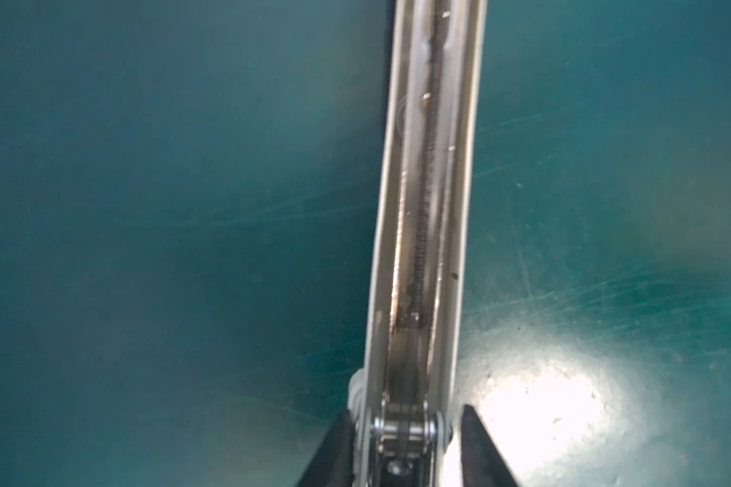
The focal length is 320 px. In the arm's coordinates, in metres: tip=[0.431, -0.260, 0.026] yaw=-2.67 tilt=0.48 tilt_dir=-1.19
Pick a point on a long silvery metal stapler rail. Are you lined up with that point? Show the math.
Long silvery metal stapler rail: at (387, 440)
Going straight down, the gripper lands at: (402, 412)
Offset right in the image ≈ -0.004 m
Offset up in the image ≈ 0.000 m
Image right, in the arm's axes = (cos(yaw), sin(yaw)) = (cos(-2.67), sin(-2.67)) = (-0.891, -0.454)
Image up, in the arm's axes = (-sin(yaw), cos(yaw)) = (0.454, -0.891)
Move = offset right · image right + offset up · image up = -0.004 · (-0.891, -0.454) + 0.000 · (0.454, -0.891) = (0.004, 0.002) m
Goal = tip + move = (0.431, -0.260) + (0.004, 0.002) = (0.435, -0.258) m
Distance to move = √(0.004² + 0.002²) = 0.004 m
Lined up (within 0.02 m)? 0.004 < 0.02, so yes
